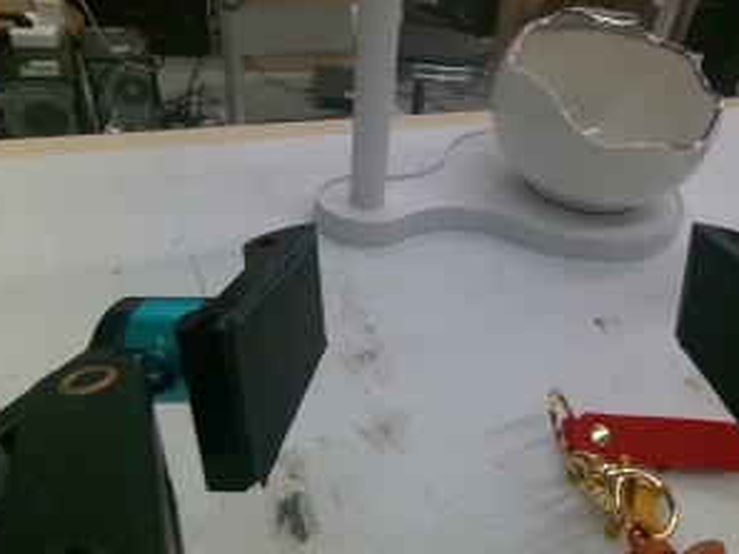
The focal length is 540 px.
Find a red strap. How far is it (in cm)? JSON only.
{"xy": [665, 442], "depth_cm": 20.2}
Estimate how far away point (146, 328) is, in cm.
7.8
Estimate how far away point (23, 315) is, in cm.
21.7
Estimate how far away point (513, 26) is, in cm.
260.2
